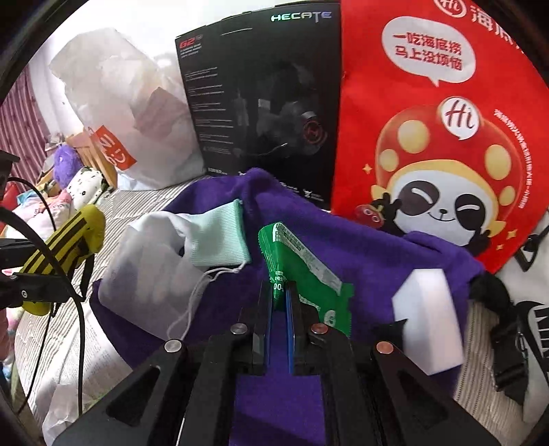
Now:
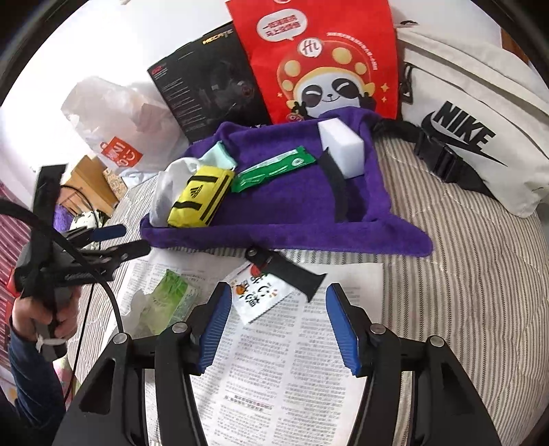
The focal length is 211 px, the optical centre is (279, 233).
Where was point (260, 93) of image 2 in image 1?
[335, 147]
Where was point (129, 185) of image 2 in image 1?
[119, 185]
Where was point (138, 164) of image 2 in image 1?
[129, 171]
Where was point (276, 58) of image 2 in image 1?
[392, 101]
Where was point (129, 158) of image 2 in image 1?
[119, 160]
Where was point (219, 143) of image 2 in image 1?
[236, 203]
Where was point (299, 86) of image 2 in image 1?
[407, 172]
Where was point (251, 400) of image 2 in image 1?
out of view
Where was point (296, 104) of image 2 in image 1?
[385, 196]
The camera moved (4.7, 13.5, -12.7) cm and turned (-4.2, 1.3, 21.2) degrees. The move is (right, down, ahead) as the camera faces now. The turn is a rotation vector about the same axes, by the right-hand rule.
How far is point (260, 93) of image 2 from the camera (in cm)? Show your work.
Match in image 1: (335, 147)
Lens distortion: too large to triangulate
Depth by eye: about 31.1 cm
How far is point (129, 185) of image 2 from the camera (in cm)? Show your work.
Match in image 1: (119, 185)
Lens distortion: too large to triangulate
Depth by eye: about 46.0 cm
